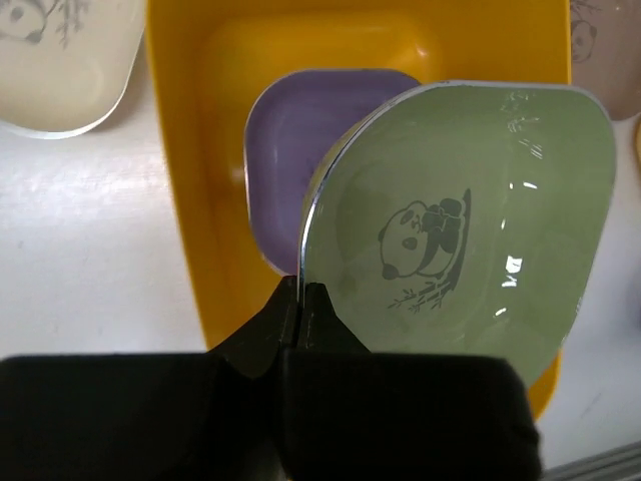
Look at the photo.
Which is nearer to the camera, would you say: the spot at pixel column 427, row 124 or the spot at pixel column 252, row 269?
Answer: the spot at pixel column 427, row 124
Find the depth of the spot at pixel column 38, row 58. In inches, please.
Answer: approx. 9.6 inches
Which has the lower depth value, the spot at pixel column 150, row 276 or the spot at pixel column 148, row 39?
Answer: the spot at pixel column 148, row 39
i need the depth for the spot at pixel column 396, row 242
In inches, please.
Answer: approx. 6.5 inches
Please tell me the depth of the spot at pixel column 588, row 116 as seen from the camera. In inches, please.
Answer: approx. 5.8 inches
